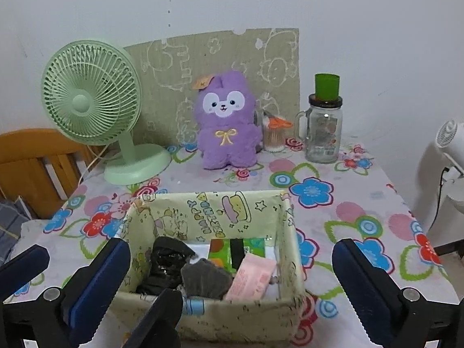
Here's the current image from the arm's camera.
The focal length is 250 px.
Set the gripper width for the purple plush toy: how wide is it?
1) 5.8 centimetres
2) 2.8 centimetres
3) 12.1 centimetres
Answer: 3
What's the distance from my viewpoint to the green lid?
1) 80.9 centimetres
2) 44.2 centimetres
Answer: 2
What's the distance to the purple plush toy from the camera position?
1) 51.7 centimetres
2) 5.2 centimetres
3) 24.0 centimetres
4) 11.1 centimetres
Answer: 1
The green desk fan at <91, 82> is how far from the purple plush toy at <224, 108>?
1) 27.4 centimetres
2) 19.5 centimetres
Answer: 1
